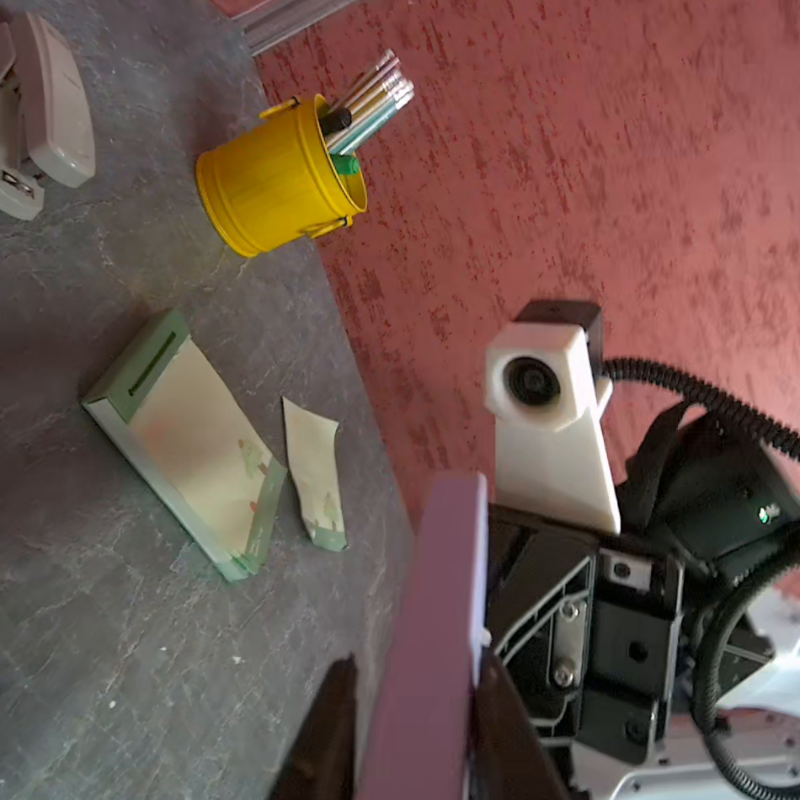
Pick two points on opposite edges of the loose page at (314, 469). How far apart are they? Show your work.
Physical size ≈ 11.7 cm
Edge pixels: (309, 412), (323, 548)
Size in pixels = √((323 − 309)² + (548 − 412)²) = 137 px
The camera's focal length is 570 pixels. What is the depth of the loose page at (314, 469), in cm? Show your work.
Distance = focal length × physical size ÷ size in pixels = 570 × 11.7 ÷ 137 = 48.7 cm
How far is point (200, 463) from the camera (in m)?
0.351
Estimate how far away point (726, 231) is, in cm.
67.1
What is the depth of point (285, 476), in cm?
47.3
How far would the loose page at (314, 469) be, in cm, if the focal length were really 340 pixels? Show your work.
Distance = focal length × physical size ÷ size in pixels = 340 × 11.7 ÷ 137 = 29.0 cm
